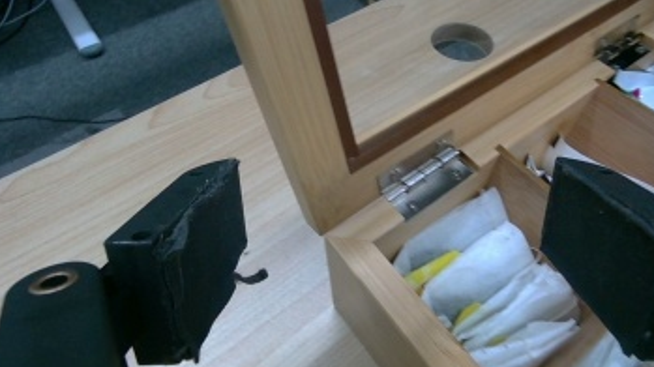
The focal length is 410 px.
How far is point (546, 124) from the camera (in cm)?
17.7
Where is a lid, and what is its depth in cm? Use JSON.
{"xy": [368, 85], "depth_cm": 29.5}
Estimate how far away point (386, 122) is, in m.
0.149
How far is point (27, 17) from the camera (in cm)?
139.2
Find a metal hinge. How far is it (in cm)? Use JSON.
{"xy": [415, 184], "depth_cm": 15.5}
